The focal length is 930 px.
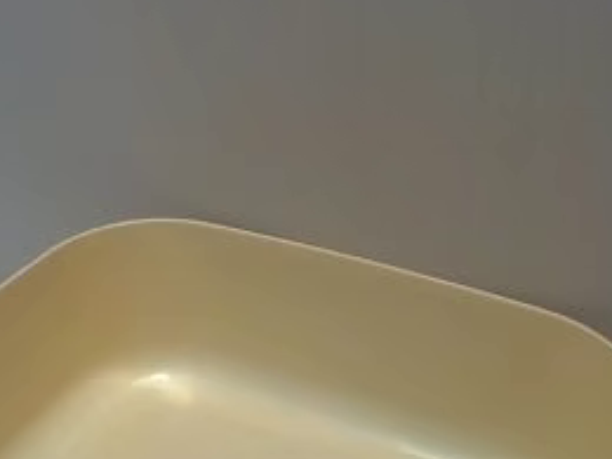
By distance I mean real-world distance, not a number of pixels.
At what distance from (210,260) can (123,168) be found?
0.06 metres

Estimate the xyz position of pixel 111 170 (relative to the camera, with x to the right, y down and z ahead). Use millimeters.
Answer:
(-84, -25, 406)

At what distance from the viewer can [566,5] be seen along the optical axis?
0.28 m

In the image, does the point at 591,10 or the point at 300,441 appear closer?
the point at 591,10

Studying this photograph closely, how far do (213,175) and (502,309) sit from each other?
127 mm

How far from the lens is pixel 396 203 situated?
0.34 meters

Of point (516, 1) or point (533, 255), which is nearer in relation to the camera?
point (516, 1)

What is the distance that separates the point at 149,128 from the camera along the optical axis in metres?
0.38

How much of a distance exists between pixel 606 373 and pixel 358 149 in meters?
0.12

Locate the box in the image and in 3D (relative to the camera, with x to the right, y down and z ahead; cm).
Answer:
[309, 260], at (0.1, 1.3, 36.8)

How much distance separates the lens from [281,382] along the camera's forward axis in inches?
15.82

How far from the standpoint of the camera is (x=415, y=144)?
327 mm

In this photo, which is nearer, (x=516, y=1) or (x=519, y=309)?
(x=516, y=1)

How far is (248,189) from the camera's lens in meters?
0.38

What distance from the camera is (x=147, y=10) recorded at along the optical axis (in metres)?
0.35

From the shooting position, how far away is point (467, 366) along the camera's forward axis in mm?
355

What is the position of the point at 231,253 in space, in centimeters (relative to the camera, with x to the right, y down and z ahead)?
(-3.1, 1.0, 38.3)

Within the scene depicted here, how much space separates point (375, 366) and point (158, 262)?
0.10m
